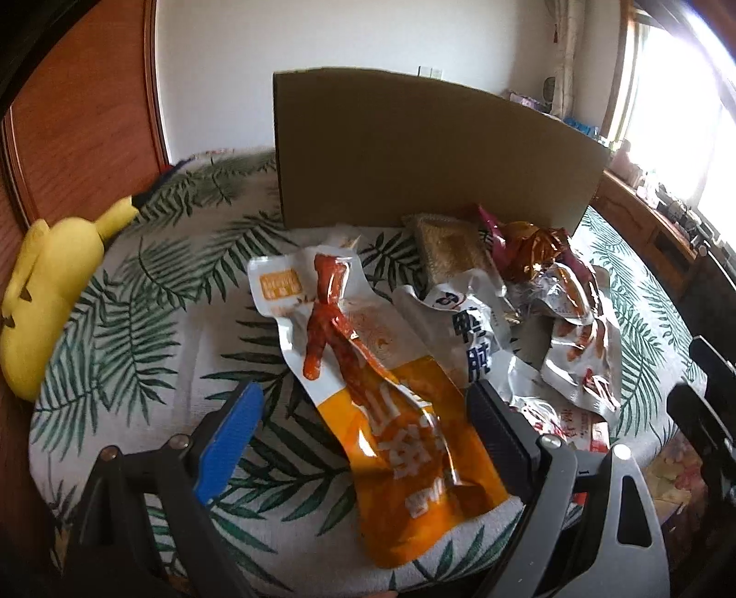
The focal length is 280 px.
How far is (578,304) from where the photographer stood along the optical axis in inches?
6.11

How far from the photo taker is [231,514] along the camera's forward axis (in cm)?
8.2

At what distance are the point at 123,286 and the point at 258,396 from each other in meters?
0.162

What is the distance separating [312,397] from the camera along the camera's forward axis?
115mm

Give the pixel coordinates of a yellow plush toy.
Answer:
(46, 280)

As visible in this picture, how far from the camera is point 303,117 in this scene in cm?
14.5

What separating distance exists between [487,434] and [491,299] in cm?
8.1

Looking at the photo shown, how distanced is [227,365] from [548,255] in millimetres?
213

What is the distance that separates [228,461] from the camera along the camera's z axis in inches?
2.90

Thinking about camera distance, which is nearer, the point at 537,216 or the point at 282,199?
the point at 282,199

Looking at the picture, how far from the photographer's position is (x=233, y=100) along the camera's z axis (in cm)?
137.6

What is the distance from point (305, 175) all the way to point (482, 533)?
0.230 metres

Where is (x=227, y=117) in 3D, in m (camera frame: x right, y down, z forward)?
(-0.963, -1.312, 1.462)

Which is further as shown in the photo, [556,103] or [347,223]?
[556,103]

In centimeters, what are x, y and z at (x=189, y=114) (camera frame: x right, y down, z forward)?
(-124.2, -134.9, 134.9)

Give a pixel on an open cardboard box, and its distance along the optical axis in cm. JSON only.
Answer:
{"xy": [427, 152], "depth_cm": 17.3}

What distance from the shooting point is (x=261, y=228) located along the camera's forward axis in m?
0.212

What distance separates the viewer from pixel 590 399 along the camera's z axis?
0.117 meters

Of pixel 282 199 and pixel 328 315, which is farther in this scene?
pixel 282 199
